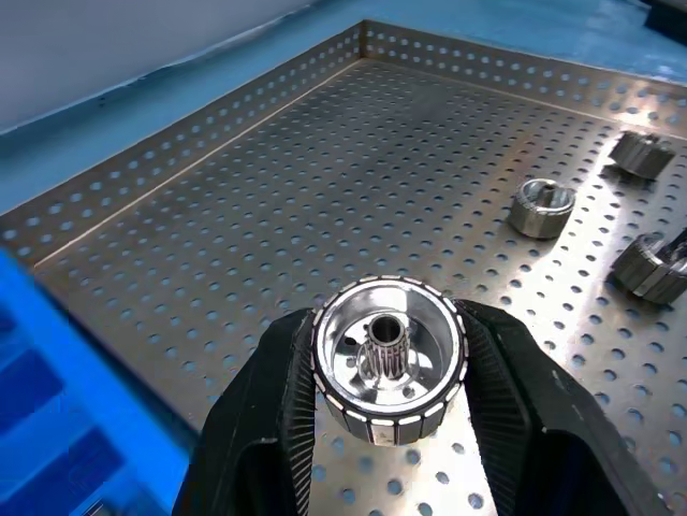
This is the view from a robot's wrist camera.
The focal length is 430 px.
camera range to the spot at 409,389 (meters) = 0.093
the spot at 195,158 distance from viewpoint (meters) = 0.344
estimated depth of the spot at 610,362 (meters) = 0.212
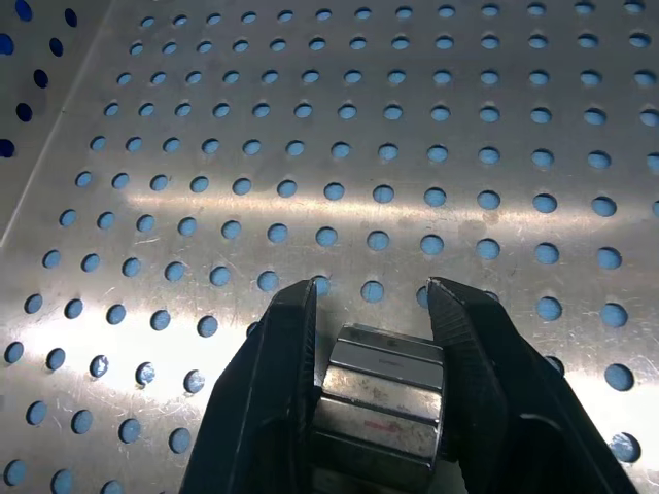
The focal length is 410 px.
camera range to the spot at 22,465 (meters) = 0.110
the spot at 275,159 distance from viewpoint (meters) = 0.140
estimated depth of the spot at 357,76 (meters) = 0.149
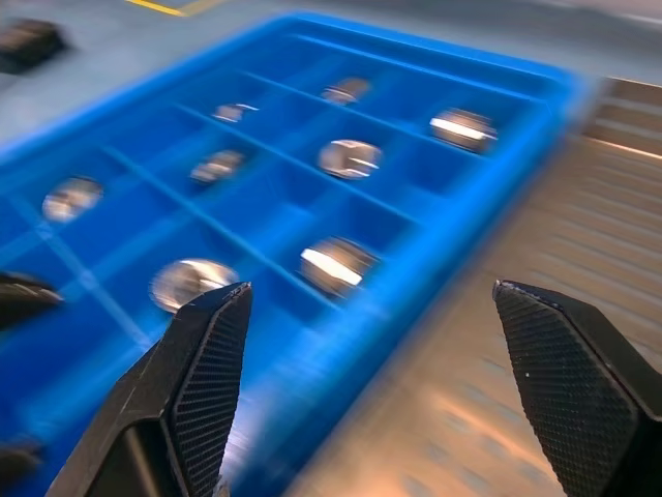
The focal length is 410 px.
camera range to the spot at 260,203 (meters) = 0.243
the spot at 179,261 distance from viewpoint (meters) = 0.216
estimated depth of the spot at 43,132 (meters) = 0.240
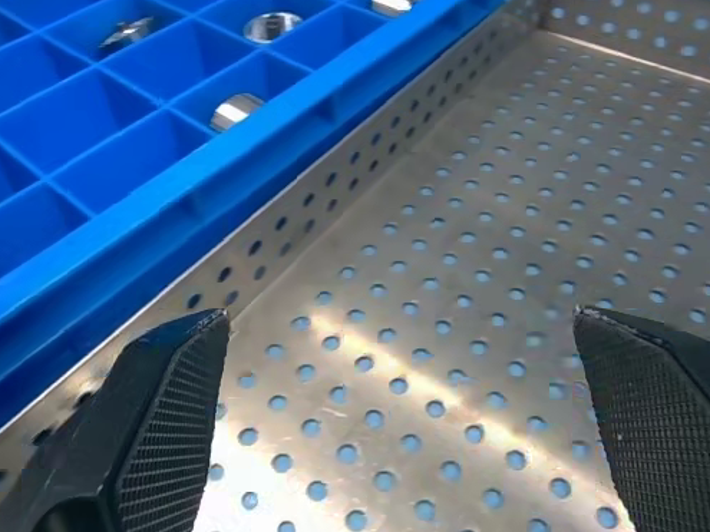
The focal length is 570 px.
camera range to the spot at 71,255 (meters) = 0.165
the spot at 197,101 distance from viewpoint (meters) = 0.257
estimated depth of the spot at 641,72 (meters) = 0.335
